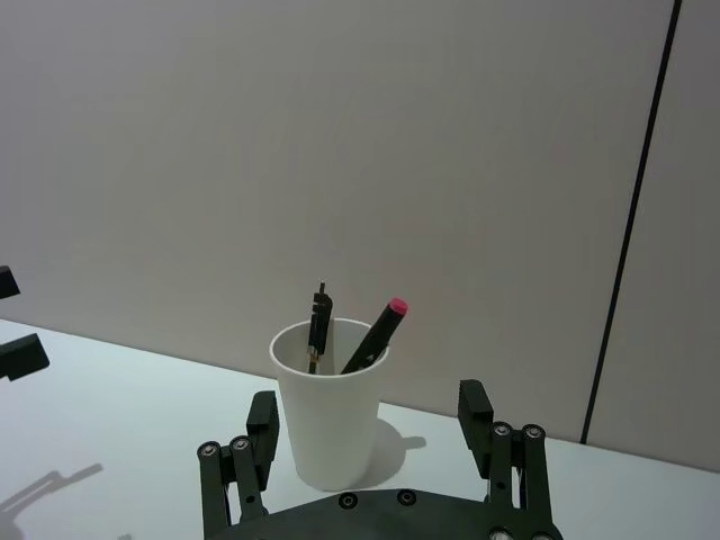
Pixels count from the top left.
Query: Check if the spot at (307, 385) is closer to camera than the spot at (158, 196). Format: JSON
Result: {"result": true}
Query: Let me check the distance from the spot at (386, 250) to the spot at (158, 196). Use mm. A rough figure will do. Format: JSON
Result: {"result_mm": 248}
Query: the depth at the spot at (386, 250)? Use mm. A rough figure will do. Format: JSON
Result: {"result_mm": 390}
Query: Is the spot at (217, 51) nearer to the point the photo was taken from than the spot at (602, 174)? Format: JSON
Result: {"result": false}
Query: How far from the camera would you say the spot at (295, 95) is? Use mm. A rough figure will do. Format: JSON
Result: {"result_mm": 373}
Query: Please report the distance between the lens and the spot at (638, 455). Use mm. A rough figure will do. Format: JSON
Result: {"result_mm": 371}
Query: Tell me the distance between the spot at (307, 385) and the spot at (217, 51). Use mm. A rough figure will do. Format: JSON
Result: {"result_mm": 297}
